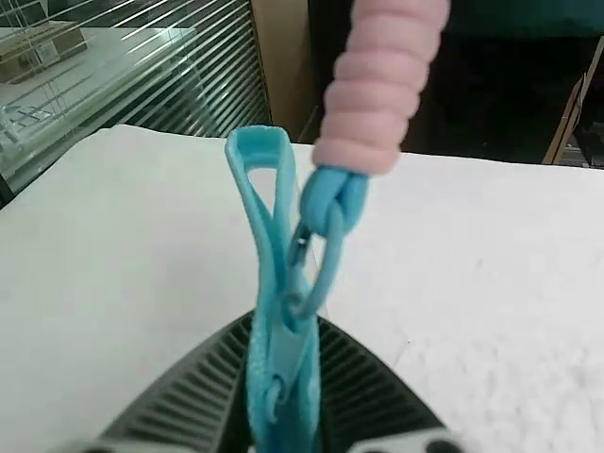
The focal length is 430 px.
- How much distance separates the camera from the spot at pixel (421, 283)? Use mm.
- Depth: 378 mm.
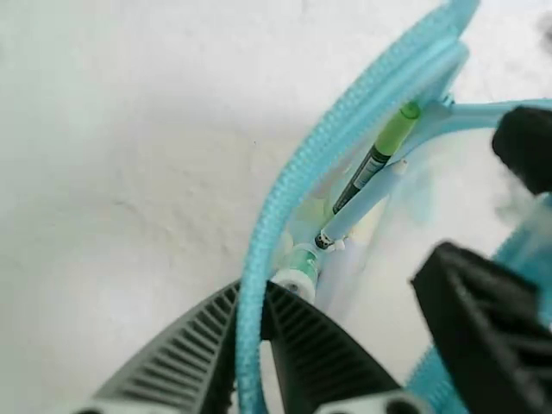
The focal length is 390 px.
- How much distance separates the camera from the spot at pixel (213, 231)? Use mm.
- Depth: 294 mm.
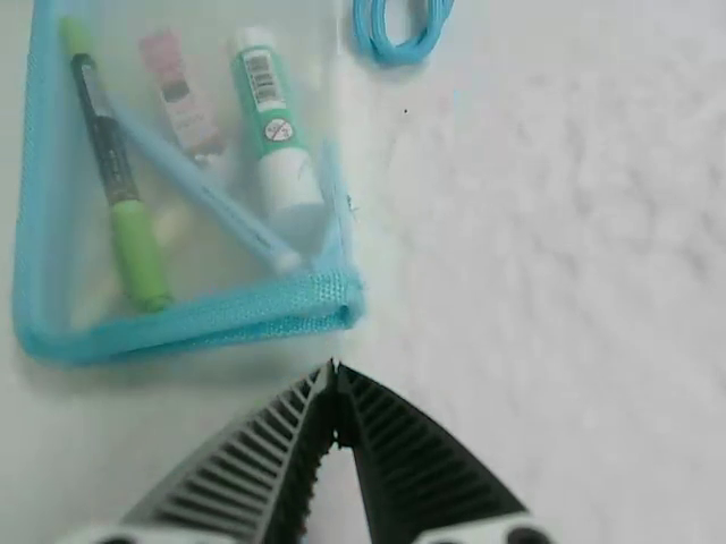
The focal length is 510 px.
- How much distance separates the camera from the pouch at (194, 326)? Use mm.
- Depth: 174 mm.
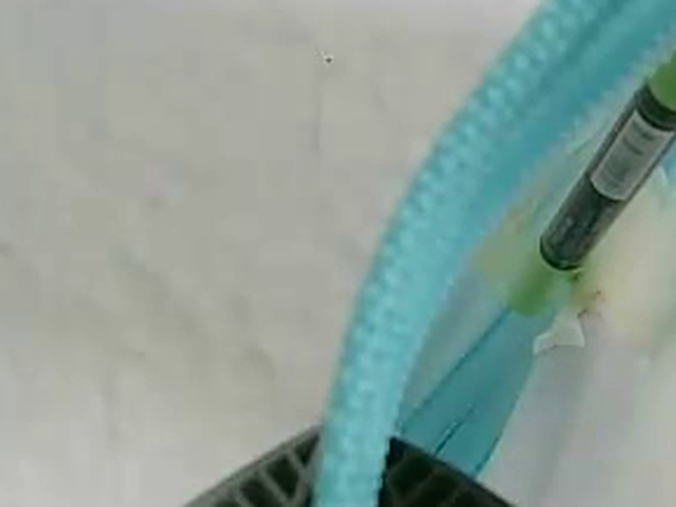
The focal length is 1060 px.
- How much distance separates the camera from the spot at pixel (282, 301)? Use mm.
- Depth: 295 mm.
